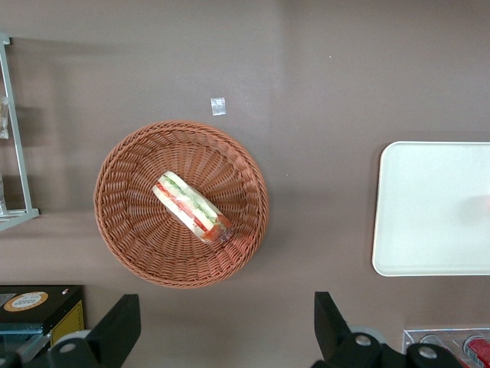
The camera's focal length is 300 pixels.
- What's the sideways correction so the jaws line up with the basket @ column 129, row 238? Round it.
- I'd say 20 cm to the left.
- Check: the sandwich lies to the left of the end effector?
- yes
- What advance is still needed to bring the fingertips level with the sandwich? Round it.
- The sandwich is 30 cm ahead.
